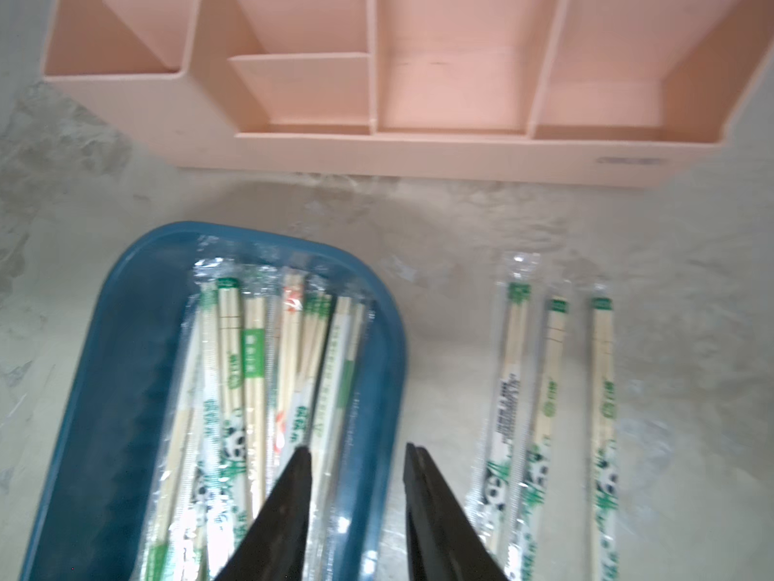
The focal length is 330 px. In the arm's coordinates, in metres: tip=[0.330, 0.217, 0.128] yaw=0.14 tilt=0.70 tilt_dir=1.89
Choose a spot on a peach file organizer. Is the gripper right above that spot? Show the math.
Peach file organizer: at (453, 100)
Where the gripper would land: (376, 441)
Error right in the picture: about 0.043 m
Error up in the picture: about 0.171 m
Picture right, in the arm's axes = (cos(yaw), sin(yaw)) = (cos(0.14), sin(0.14)) = (0.990, 0.140)
Picture up, in the arm's axes = (-sin(yaw), cos(yaw)) = (-0.140, 0.990)
Move = error right * picture right + error up * picture up = 0.043 * (0.990, 0.140) + 0.171 * (-0.140, 0.990) = (0.019, 0.175) m
Goal = tip + move = (0.330, 0.217) + (0.019, 0.175) = (0.349, 0.392) m
Length of the move = sqrt(0.019^2 + 0.175^2) = 0.176 m
Lined up (within 0.02 m)? 0.176 >= 0.02, so no
